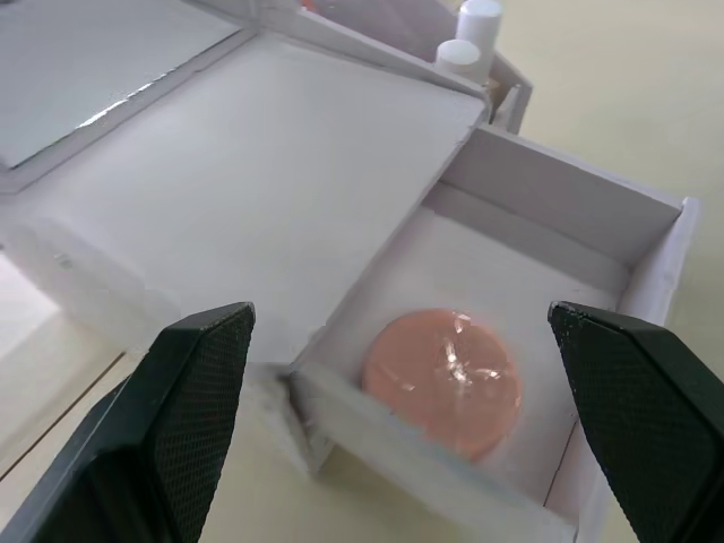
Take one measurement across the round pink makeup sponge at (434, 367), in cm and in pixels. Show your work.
Real span ≈ 5.4 cm
Endpoints: (382, 331), (513, 422)
Apparent span = √((513 − 382)² + (422 − 331)²) = 160 px
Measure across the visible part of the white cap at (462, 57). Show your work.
Real span ≈ 2.2 cm
Endpoints: (438, 49), (478, 63)
Apparent span = √((478 − 438)² + (63 − 49)²) = 42 px
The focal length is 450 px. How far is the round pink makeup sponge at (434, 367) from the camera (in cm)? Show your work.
Distance from the camera = focal length × real span / apparent span = 450 × 5.4 / 160 = 15.2 cm
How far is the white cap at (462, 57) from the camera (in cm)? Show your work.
Distance from the camera = focal length × real span / apparent span = 450 × 2.2 / 42 = 23.6 cm
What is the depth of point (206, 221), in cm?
15.5
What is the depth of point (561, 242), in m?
0.199
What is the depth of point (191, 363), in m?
0.068
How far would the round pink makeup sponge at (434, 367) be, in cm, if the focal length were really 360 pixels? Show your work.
Distance from the camera = focal length × real span / apparent span = 360 × 5.4 / 160 = 12.2 cm
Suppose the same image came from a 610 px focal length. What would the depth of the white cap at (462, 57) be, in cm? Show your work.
Distance from the camera = focal length × real span / apparent span = 610 × 2.2 / 42 = 32.0 cm
